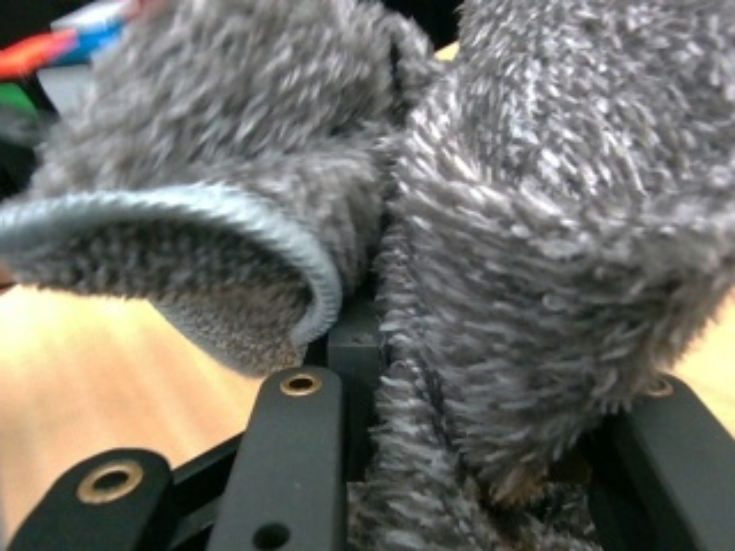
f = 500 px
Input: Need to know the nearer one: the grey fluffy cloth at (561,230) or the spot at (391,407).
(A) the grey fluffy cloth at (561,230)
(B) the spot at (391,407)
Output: A
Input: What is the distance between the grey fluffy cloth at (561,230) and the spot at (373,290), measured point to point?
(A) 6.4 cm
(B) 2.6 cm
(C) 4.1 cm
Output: C
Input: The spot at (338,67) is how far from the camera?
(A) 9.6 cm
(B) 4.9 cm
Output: A
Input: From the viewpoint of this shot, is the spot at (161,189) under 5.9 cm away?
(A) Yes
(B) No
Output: B
